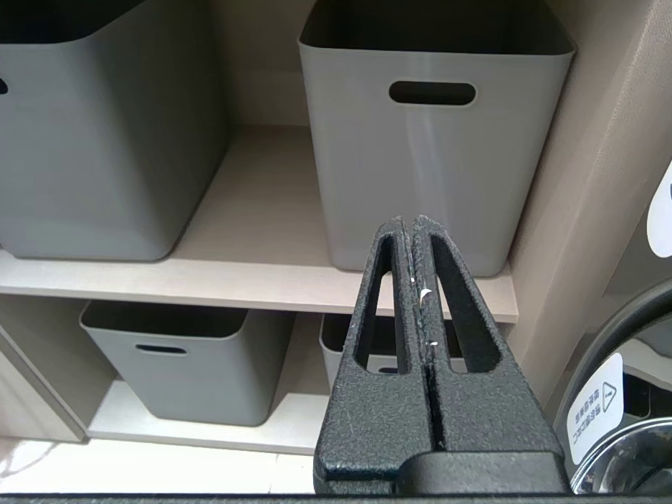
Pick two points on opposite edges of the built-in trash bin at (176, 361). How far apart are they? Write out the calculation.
True span: about 30.2 cm
Endpoints: (107, 357), (280, 369)
Span in pixels = sqrt((280 - 107)^2 + (369 - 357)^2) = 173 px
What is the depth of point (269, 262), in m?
0.63
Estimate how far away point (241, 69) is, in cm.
81.0
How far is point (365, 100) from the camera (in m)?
0.44
